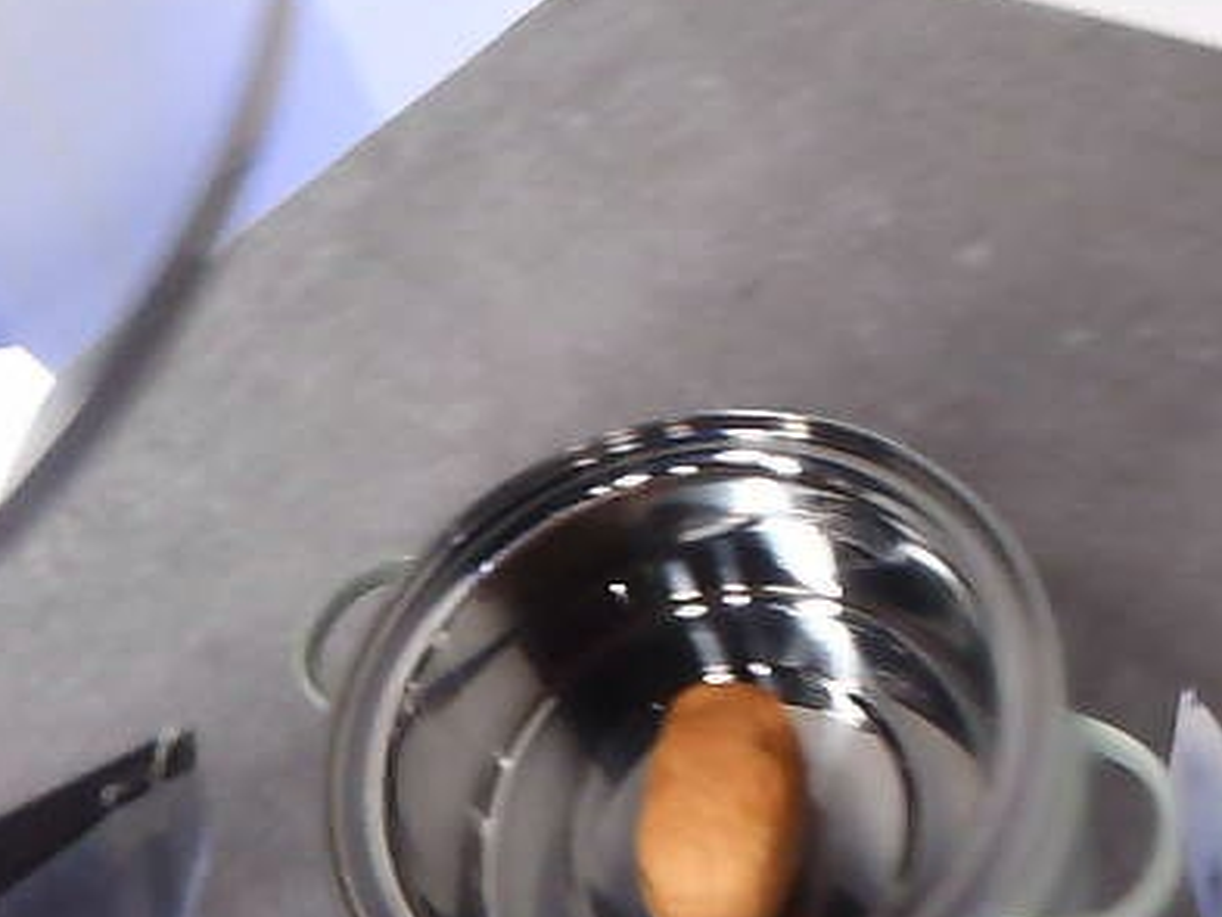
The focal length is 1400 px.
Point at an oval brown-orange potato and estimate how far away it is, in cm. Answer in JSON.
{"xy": [719, 815], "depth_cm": 44.4}
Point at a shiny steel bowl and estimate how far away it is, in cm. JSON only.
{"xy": [508, 722], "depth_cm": 53.5}
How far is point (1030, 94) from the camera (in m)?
0.799
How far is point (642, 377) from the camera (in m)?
0.728
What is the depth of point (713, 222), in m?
0.794
